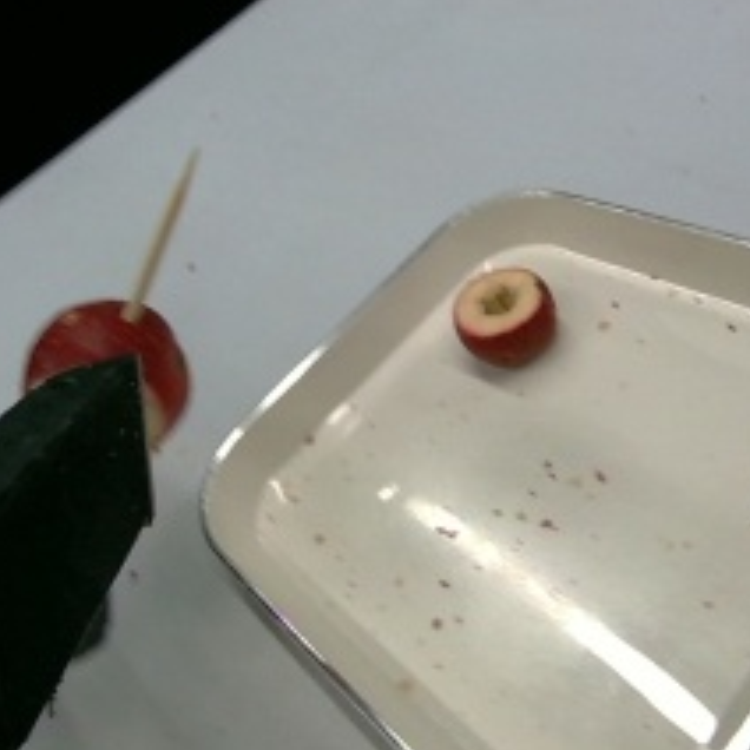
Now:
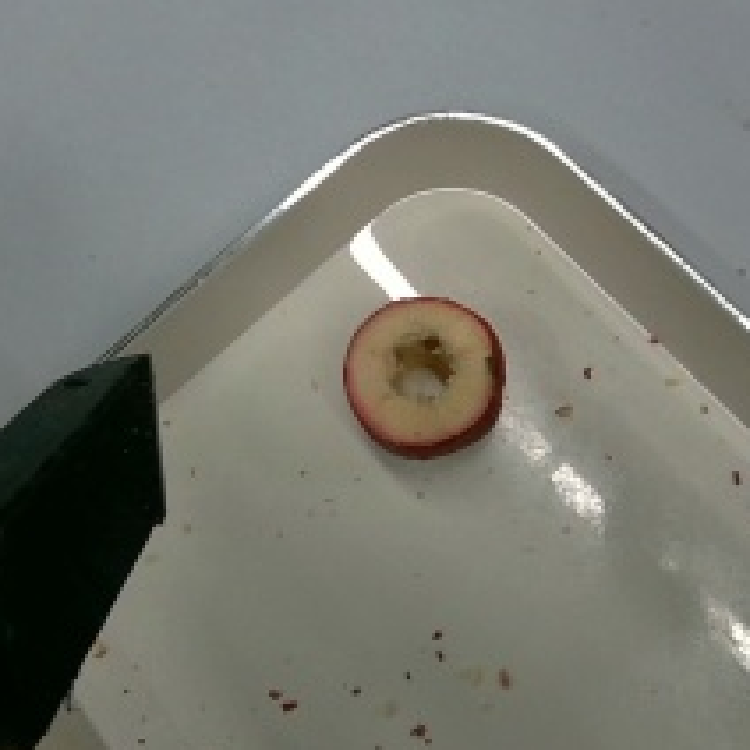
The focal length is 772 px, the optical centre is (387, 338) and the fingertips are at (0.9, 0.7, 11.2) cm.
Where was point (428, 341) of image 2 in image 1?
[500, 295]
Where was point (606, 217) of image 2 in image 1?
[609, 218]
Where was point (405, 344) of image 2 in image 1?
[487, 298]
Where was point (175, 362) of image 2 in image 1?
[351, 368]
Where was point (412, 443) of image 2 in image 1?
[497, 336]
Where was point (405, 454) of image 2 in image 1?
[504, 364]
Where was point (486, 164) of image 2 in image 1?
[533, 224]
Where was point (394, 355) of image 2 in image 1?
[482, 303]
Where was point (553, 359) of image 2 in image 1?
[591, 304]
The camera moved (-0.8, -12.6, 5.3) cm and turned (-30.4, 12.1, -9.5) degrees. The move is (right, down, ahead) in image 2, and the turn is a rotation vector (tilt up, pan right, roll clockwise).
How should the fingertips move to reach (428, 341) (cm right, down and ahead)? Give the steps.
Same point in image 1: (500, 295)
Lens distortion: small
With the camera's turn undone = (500, 295) rotated by (30.4, -12.1, 9.5) degrees = (384, -161)
Parallax in y = -161 - 341 = -502 px
Pixels from centre = -161 - 338 = -499 px
Depth = (focal length * move down - pixels from centre * move ahead) / parallax = (772 * (-12.6) - (-499) * 5.3) / (-502) = (-9727.2 - (-2644.7)) / (-502) = -7082.5 / (-502) = 14.1 cm
Right of the camera = (x - centre x) * depth / focal length = (428 - 387) * 14.1 / 772 = 0.7 cm
Down from the camera = (y - centre y) * depth / focal length = (341 - 338) * 14.1 / 772 = 0.1 cm
From the fingertips = (right, down, depth) - fingertips = (0.7, 0.1, 14.1) - (0.9, 0.7, 11.2) = (-0.2, -0.6, 2.9) cm
If I closed now, would that point be between the fingertips? no
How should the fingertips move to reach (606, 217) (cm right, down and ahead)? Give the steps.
Same point in image 1: (609, 218)
Lens distortion: small
With the camera's turn undone = (609, 218) rotated by (30.4, -12.1, 9.5) degrees = (529, -234)
Parallax in y = -234 - 217 = -451 px
Pixels from centre = -234 - 338 = -572 px
Depth = (focal length * move down - pixels from centre * move ahead) / parallax = (772 * (-12.6) - (-572) * 5.3) / (-451) = (-9727.2 - (-3031.6)) / (-451) = -6695.6 / (-451) = 14.8 cm
Right of the camera = (x - centre x) * depth / focal length = (606 - 387) * 14.8 / 772 = 4.2 cm
Down from the camera = (y - centre y) * depth / focal length = (217 - 338) * 14.8 / 772 = -2.3 cm
From the fingertips = (right, down, depth) - fingertips = (4.2, -2.3, 14.8) - (0.9, 0.7, 11.2) = (3.3, -3.0, 3.6) cm
If I closed now, would that point be between the fingertips? no
